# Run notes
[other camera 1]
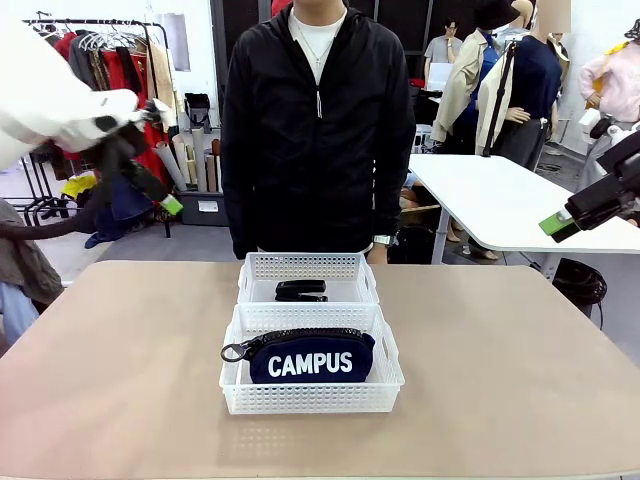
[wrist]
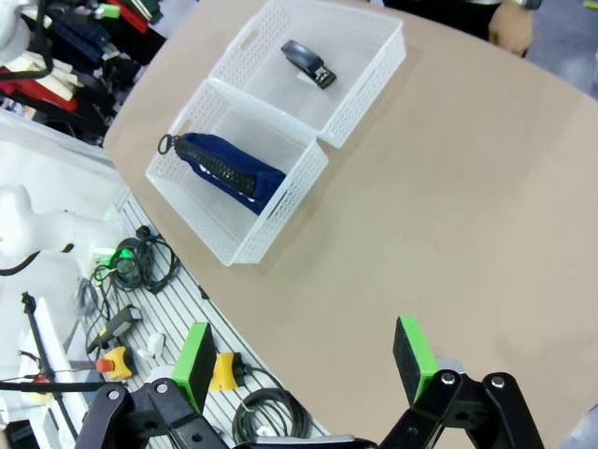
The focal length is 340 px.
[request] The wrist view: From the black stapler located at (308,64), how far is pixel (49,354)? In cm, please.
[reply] ~118.8 cm
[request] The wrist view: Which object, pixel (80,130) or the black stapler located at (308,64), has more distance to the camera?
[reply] Pixel (80,130)
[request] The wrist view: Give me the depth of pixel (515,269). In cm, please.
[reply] ~34.7 cm
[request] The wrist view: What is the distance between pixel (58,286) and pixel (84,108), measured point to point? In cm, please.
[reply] ~127.8 cm
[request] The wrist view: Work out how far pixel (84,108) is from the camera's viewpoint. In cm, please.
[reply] ~202.5 cm
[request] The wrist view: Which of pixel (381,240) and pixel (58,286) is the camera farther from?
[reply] Pixel (58,286)
